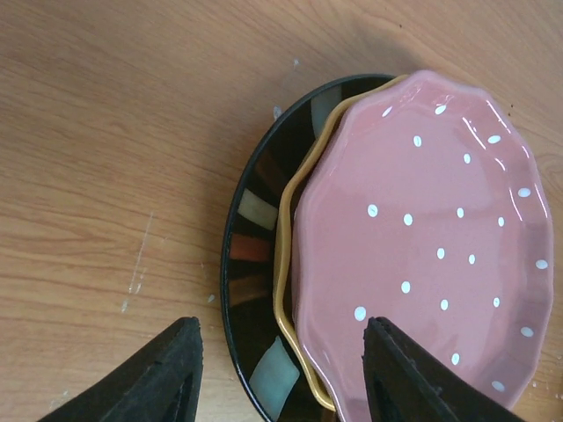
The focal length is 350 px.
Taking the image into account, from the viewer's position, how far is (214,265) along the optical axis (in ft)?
0.574

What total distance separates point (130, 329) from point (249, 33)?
162mm

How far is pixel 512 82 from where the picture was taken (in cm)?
32.4

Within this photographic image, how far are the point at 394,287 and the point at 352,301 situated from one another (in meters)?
0.028

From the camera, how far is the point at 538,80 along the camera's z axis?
1.150 feet

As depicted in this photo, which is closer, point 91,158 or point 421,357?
point 421,357

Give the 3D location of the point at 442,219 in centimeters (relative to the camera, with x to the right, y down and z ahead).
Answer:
(9.3, 0.4, 19.5)

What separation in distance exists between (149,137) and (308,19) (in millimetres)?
122

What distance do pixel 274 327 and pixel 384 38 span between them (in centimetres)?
20.6

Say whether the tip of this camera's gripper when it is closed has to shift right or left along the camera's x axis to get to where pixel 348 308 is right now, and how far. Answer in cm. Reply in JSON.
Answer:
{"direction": "right", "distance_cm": 3.2}

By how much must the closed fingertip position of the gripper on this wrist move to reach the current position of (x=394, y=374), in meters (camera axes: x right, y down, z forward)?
(0.023, -0.001, -0.024)

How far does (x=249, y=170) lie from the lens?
155 millimetres

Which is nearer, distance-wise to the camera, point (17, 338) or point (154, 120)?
point (17, 338)

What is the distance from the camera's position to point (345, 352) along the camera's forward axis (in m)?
0.162

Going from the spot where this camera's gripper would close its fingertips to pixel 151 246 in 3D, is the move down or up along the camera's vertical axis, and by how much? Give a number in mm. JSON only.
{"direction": "up", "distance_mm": 19}

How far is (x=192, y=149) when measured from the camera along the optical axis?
170 mm

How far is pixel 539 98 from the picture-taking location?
351 mm

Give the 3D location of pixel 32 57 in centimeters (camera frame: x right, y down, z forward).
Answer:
(-9.9, -6.2, 13.7)

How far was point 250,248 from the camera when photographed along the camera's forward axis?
16.0 centimetres

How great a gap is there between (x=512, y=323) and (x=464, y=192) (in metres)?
0.094

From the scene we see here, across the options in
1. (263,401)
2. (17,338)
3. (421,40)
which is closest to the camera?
(17,338)

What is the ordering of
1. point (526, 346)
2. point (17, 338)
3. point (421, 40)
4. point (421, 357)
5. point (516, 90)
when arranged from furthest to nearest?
point (516, 90) → point (421, 40) → point (526, 346) → point (17, 338) → point (421, 357)

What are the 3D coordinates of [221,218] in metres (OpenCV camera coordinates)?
(-0.029, 0.003, 0.177)

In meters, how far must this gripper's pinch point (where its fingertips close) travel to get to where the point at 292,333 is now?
0.065

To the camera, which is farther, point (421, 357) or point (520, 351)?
point (520, 351)

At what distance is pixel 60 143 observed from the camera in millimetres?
142

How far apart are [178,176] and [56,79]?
0.063 m
